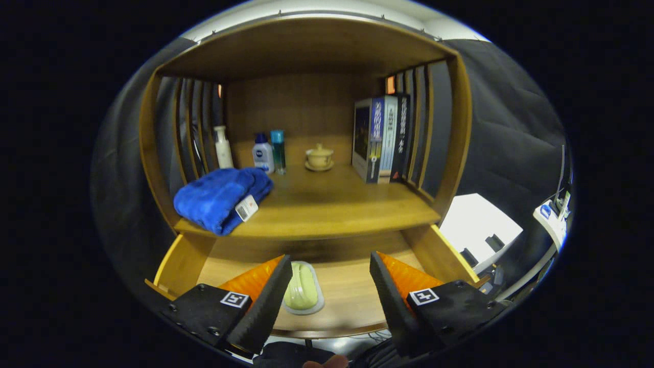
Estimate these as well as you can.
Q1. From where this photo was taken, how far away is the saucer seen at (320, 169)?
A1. 0.506 m

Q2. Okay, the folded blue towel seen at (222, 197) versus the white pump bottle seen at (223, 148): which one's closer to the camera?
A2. The folded blue towel

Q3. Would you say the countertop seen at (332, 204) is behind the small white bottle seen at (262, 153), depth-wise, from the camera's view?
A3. No

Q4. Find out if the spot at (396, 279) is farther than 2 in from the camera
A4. Yes

